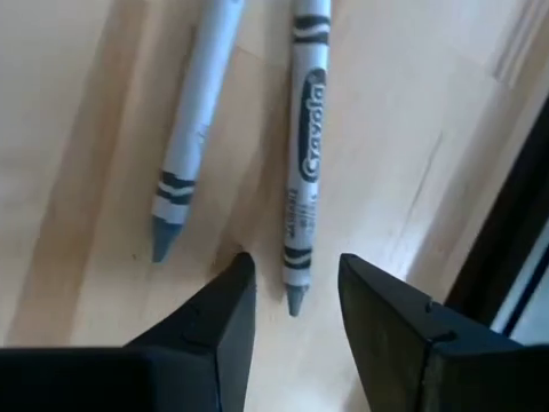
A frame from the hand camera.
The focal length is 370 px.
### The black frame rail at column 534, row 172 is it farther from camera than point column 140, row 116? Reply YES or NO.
YES

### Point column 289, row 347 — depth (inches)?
5.0 inches

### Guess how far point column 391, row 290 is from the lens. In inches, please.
3.2 inches

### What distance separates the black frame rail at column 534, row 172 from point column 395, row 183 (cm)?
5.8 centimetres

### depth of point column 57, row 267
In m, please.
0.092 metres

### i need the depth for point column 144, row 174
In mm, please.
93 millimetres

